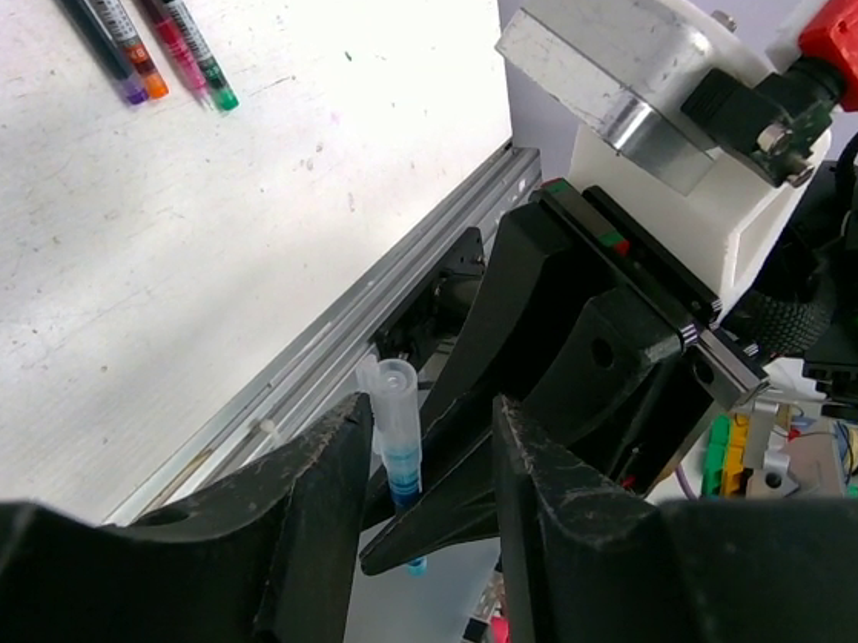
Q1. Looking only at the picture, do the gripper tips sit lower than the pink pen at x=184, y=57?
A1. yes

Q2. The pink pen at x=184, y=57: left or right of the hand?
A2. left

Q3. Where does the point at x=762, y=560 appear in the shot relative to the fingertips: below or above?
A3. below

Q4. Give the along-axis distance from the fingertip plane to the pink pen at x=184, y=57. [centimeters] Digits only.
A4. 22.1

